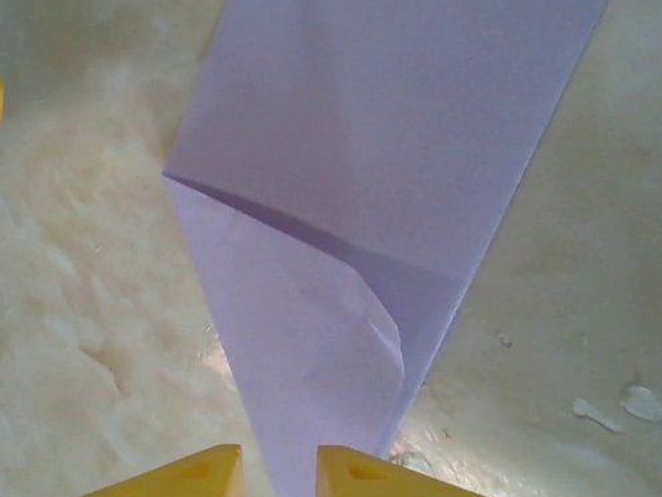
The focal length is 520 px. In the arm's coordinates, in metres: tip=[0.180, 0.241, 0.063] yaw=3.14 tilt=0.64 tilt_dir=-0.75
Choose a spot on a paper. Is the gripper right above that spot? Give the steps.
Paper: at (381, 88)
Where the gripper would land: (377, 397)
Gap right in the picture ≈ 0.002 m
Gap up in the picture ≈ 0.082 m
Picture right, in the arm's axes = (cos(yaw), sin(yaw)) = (cos(3.14), sin(3.14)) = (-1.000, 0.002)
Picture up, in the arm's axes = (-sin(yaw), cos(yaw)) = (-0.002, -1.000)
Move = gap right · picture right + gap up · picture up = 0.002 · (-1.000, 0.002) + 0.082 · (-0.002, -1.000) = (-0.002, -0.082) m
New position = tip + move = (0.180, 0.241) + (-0.002, -0.082) = (0.178, 0.159) m
Distance to move = √((-0.002)² + (-0.082)²) = 0.082 m
Lined up (within 0.02 m)? 0.082 ≥ 0.02, so no
